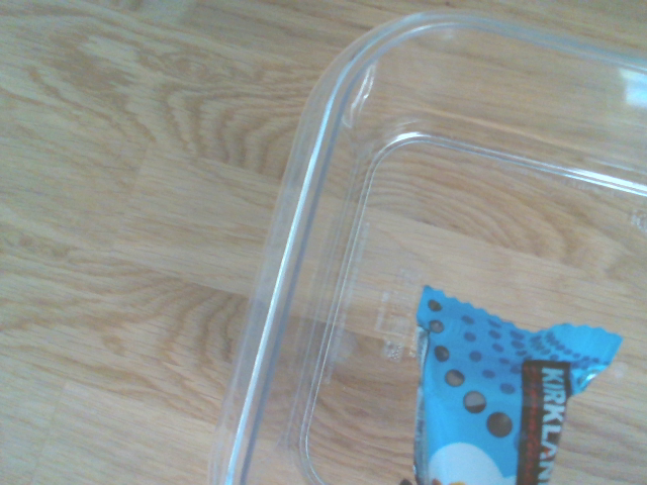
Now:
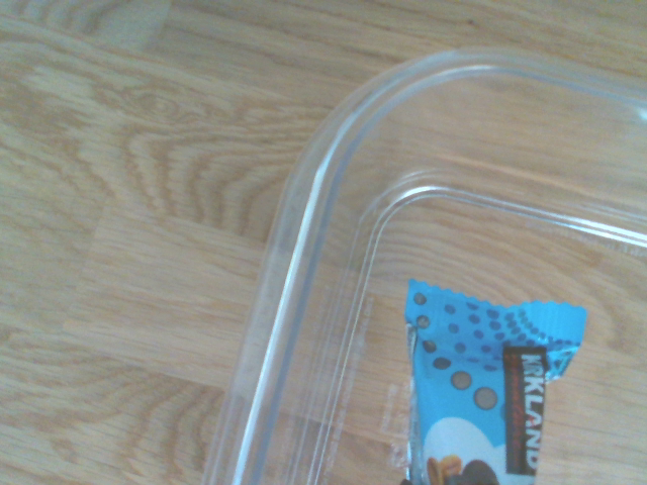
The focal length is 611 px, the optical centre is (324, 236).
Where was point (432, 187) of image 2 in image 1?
[417, 134]
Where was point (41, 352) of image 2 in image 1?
[95, 266]
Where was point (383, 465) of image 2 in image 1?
[377, 355]
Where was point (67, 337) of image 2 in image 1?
[116, 255]
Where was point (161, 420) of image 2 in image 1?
[194, 322]
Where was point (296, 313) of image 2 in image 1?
[305, 236]
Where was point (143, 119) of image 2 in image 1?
[179, 79]
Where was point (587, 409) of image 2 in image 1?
[543, 312]
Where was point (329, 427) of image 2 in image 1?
[332, 326]
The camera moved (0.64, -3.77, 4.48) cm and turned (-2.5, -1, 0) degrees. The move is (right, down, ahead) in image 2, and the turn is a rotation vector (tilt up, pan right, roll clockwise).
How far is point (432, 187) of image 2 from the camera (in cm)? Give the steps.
Match in image 1: (417, 134)
Lens distortion: small
Without the rotation = (417, 134) rotated by (2.5, 1, 0) degrees = (429, 106)
Disparity in y = 106 - 187 = -81 px
Pixels from centre = 106 - 236 = -130 px
Depth = (focal length * move down - pixels from centre * move ahead) / disparity = (611 * (-3.77) - (-130) * 4.48) / (-81) = (-2303.47 - (-582.4)) / (-81) = -1721.07 / (-81) = 21.2 cm
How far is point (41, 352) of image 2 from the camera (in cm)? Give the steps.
Match in image 1: (95, 266)
Lens distortion: small
Without the rotation = (95, 266) rotated by (2.5, 1, 0) degrees = (107, 239)
Disparity in y = 239 - 352 = -113 px
Pixels from centre = 239 - 236 = 3 px
Depth = (focal length * move down - pixels from centre * move ahead) / disparity = (611 * (-3.77) - 3 * 4.48) / (-113) = (-2303.47 - 13.44) / (-113) = -2316.91 / (-113) = 20.5 cm
